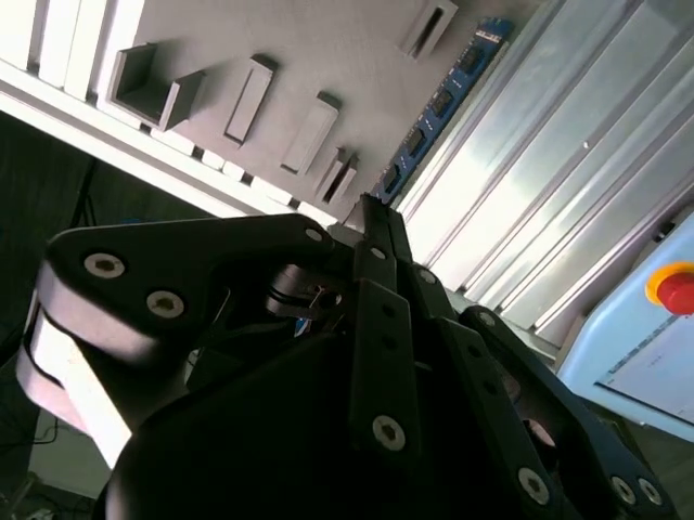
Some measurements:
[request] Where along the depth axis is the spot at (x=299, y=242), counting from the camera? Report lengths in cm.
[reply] 10.9 cm
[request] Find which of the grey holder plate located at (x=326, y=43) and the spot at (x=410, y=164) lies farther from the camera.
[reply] the grey holder plate located at (x=326, y=43)
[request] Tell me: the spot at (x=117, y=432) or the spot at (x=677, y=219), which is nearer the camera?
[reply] the spot at (x=117, y=432)
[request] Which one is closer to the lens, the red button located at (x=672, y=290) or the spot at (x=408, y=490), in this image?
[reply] the spot at (x=408, y=490)
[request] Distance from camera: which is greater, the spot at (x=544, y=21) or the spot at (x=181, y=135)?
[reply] the spot at (x=181, y=135)
